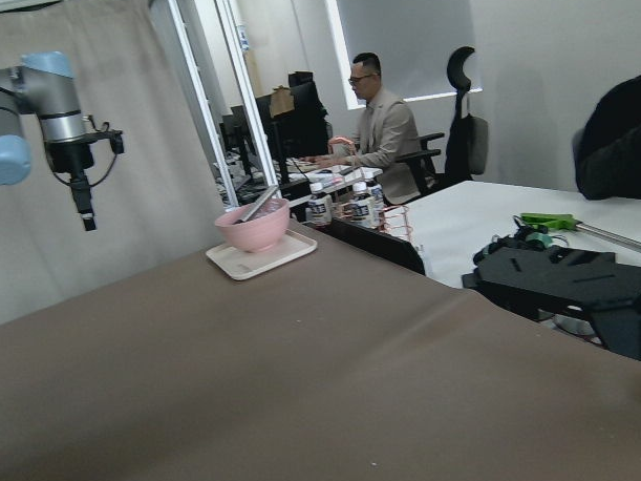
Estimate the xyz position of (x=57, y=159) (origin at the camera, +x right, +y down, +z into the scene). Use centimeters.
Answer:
(-47.8, -14.8, 87.8)

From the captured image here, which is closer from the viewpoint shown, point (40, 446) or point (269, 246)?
point (40, 446)

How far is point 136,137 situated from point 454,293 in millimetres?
1534

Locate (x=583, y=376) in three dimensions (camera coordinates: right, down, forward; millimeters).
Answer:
(290, 150, 535)

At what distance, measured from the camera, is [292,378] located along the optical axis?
2.224 feet

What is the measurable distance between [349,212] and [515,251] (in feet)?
1.559

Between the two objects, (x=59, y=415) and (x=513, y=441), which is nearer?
(x=513, y=441)

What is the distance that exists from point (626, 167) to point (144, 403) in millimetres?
1189

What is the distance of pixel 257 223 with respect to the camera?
47.01 inches

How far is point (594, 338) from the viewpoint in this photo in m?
0.684

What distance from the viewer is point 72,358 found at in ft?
3.061

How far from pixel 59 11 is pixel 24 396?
148.2cm

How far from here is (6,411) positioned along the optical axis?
2.629 ft

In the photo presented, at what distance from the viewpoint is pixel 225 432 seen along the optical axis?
60.6cm

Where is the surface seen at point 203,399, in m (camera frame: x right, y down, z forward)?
(-0.167, 0.226, 0.686)

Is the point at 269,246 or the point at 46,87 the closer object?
the point at 46,87

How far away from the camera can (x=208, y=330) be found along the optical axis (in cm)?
89.5

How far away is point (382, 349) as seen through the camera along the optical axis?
27.19 inches

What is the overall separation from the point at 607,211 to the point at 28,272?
1896 mm

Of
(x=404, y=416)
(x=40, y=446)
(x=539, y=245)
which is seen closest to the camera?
(x=404, y=416)

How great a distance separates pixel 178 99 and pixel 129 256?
2.167ft

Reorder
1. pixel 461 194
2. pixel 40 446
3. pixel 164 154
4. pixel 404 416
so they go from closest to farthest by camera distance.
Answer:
pixel 404 416 < pixel 40 446 < pixel 461 194 < pixel 164 154

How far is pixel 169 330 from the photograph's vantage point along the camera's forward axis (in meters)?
0.940
